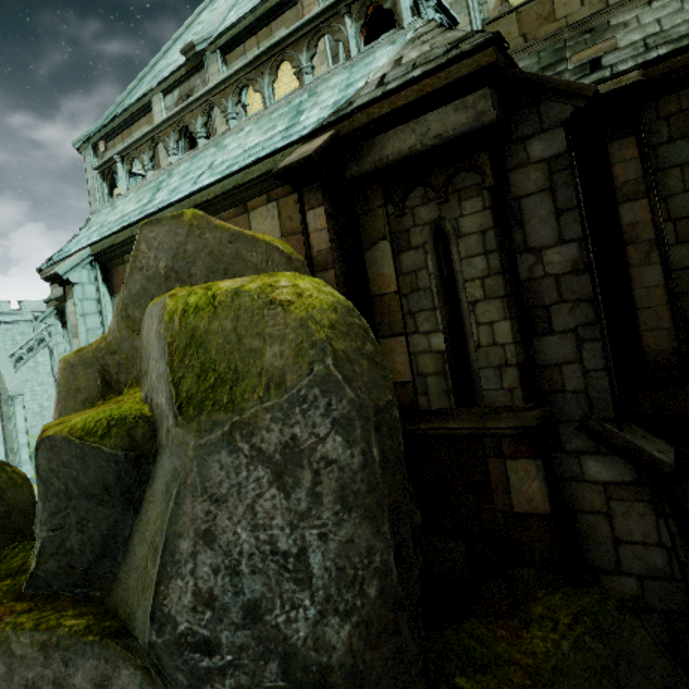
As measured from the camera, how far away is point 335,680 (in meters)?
3.32

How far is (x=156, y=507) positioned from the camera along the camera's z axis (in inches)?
139

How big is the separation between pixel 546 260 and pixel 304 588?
4.62 metres

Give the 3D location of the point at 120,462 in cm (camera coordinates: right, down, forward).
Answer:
(-176, 92, 368)

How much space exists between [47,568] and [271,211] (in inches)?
225

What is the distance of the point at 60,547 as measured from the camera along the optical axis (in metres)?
3.88

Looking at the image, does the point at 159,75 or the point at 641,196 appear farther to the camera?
the point at 159,75

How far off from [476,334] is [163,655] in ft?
15.2

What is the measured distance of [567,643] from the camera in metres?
4.10

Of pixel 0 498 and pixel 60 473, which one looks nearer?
pixel 60 473

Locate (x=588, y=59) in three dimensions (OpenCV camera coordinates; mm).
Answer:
(3627, -4296, 7231)

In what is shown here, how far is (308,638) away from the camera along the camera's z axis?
3.26 m

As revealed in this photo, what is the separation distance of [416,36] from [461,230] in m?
3.00

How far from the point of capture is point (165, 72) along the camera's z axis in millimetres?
15286

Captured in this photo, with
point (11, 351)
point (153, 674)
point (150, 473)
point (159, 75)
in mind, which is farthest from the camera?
point (11, 351)

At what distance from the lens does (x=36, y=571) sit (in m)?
3.87

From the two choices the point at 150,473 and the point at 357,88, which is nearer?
the point at 150,473

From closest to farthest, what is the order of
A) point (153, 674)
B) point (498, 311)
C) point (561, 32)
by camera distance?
point (153, 674) < point (498, 311) < point (561, 32)

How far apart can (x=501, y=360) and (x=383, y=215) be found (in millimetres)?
2485

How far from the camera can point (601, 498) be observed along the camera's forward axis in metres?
5.82

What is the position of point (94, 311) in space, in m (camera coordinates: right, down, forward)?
(-5.64, -0.76, 10.41)

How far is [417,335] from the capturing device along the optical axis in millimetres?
6576

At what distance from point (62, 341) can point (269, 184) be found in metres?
12.7
